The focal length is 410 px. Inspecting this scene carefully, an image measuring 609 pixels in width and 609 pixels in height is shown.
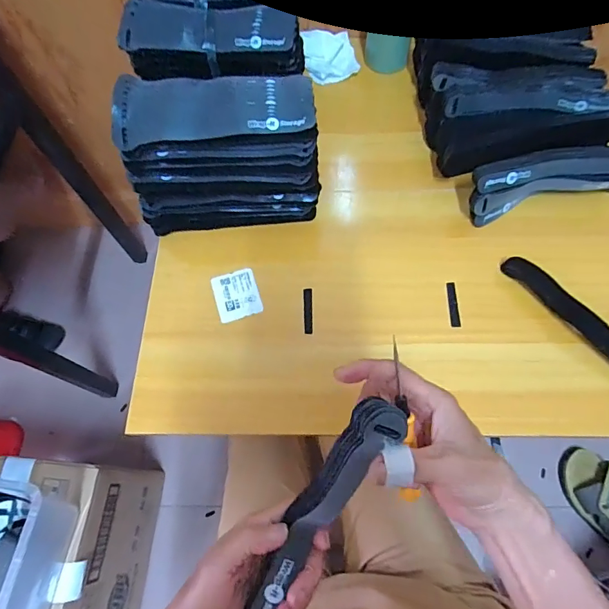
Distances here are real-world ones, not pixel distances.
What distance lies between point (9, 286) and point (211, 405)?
0.918m

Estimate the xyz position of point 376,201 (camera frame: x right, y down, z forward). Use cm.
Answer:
(9.2, -13.1, 52.8)

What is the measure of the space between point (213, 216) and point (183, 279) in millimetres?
83

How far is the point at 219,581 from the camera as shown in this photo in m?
0.269

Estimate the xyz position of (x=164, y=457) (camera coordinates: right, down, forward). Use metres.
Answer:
(-0.295, 0.323, 0.872)

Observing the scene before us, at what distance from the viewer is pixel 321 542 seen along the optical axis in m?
0.287

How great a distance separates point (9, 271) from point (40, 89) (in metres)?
0.540

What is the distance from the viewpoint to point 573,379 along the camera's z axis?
0.440m

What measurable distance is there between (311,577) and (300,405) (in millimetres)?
167

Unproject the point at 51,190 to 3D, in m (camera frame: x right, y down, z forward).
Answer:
(-0.633, -0.286, 1.035)

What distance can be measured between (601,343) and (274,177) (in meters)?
0.386

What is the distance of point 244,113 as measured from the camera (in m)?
0.416

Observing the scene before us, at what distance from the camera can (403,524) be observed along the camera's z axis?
0.449 m

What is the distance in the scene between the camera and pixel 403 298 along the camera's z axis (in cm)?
46.7

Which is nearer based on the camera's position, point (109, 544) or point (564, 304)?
point (564, 304)

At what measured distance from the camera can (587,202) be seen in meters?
0.555

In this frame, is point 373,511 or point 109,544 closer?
point 373,511

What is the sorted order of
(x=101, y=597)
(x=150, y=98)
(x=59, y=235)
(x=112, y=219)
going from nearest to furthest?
(x=150, y=98), (x=101, y=597), (x=112, y=219), (x=59, y=235)

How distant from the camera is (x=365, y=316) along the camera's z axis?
1.509ft

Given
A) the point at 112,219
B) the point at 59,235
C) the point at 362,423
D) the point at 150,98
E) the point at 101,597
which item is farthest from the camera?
the point at 59,235

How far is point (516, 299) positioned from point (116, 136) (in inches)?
17.95

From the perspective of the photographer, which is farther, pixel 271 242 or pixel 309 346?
pixel 271 242

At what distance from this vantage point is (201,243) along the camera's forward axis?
503 mm
